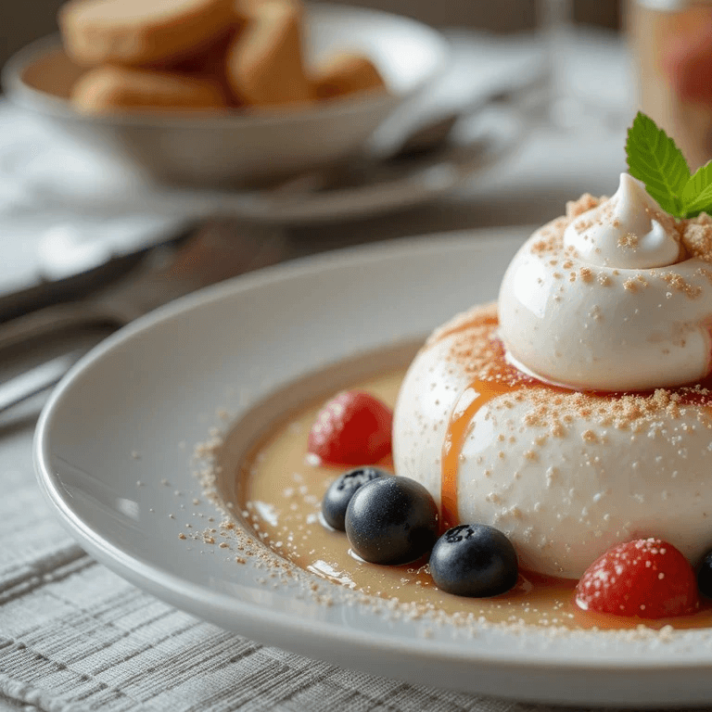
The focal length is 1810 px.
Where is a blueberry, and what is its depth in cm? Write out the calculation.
Pixel: (391, 521)
Opposite edges: (347, 531), (437, 512)
Span in pixels = sqrt((437 - 347)^2 + (531 - 512)^2) = 92 px
Physical span ≈ 1.6 cm
Distance = focal length * physical span / span in pixels = 1810 * 1.6 / 92 = 31.5 cm
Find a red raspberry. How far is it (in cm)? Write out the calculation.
Pixel: (640, 581)
Opposite edges: (576, 584), (695, 580)
Span in pixels = sqrt((695 - 576)^2 + (584 - 580)^2) = 119 px
Physical span ≈ 1.9 cm
Distance = focal length * physical span / span in pixels = 1810 * 1.9 / 119 = 28.9 cm
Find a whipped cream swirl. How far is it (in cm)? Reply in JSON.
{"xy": [630, 298], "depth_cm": 31.5}
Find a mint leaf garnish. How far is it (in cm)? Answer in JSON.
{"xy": [692, 187], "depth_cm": 32.6}
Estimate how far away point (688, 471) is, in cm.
30.5
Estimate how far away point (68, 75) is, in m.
0.485
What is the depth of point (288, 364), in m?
0.373
